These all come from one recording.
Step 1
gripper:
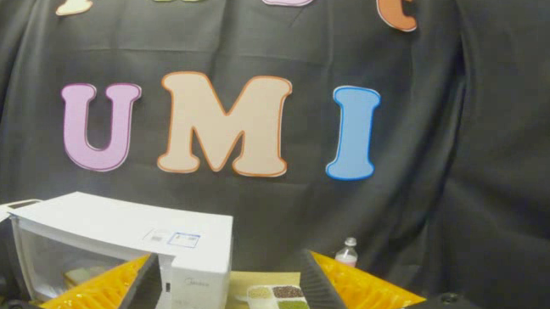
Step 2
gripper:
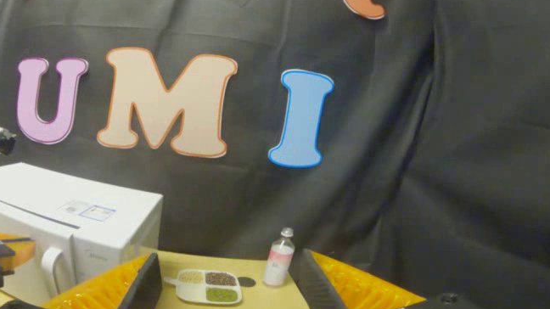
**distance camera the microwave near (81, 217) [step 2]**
34.0cm

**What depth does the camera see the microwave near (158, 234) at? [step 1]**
42.6cm

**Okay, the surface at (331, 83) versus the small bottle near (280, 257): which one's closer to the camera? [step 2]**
The small bottle near (280, 257)

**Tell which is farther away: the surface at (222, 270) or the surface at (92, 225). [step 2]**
The surface at (222, 270)

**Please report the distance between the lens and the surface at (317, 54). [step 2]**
75.8cm

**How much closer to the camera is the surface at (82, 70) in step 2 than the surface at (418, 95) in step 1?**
20.0cm

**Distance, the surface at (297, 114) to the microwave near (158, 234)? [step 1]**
52.4cm

